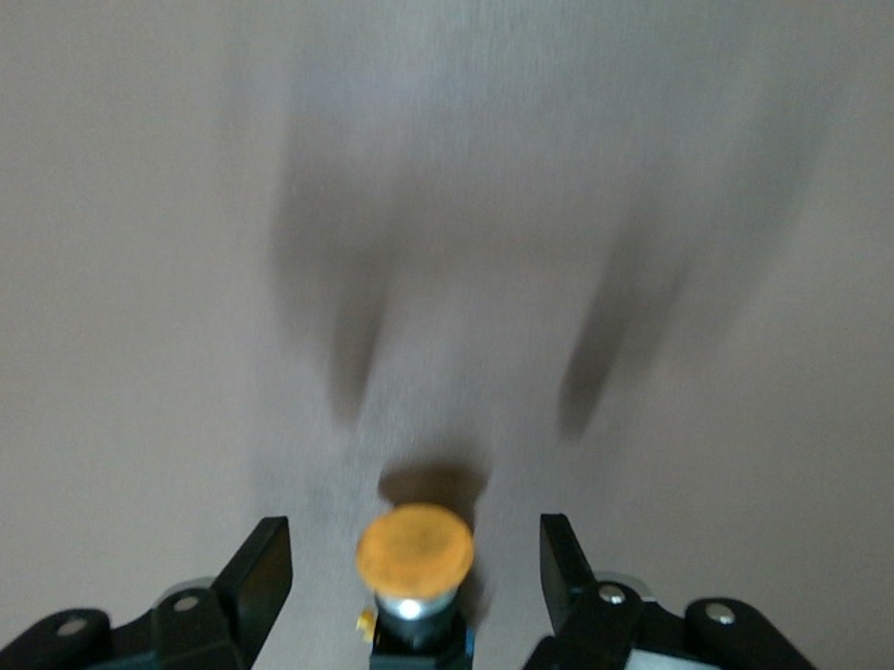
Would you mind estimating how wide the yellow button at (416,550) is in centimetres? 3.8 cm
